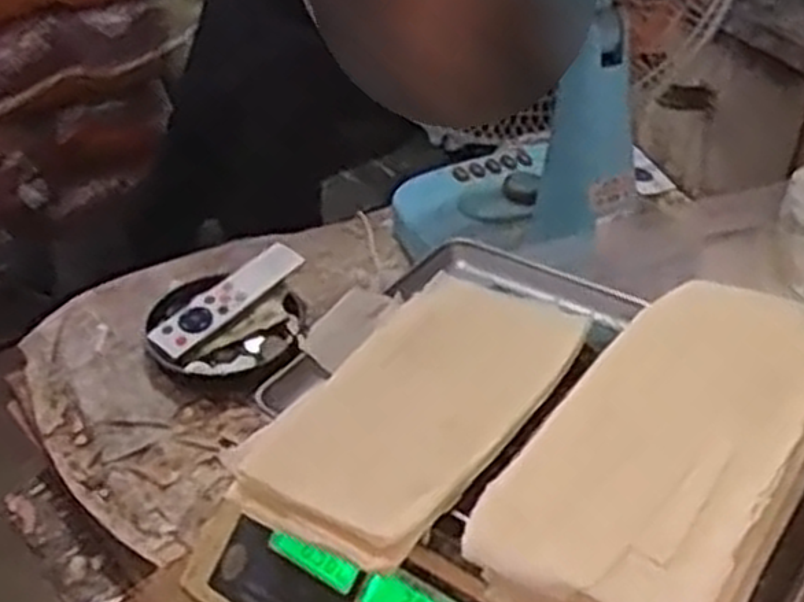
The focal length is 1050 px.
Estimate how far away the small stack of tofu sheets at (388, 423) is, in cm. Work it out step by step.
Endpoints: (513, 296), (295, 536)
Physical size: about 20.2 cm
Size in the image = sqrt((513 - 295)^2 + (536 - 296)^2) = 324 px
Depth = focal length * physical size / size in the image = 1050 * 20.2 / 324 = 65.5 cm
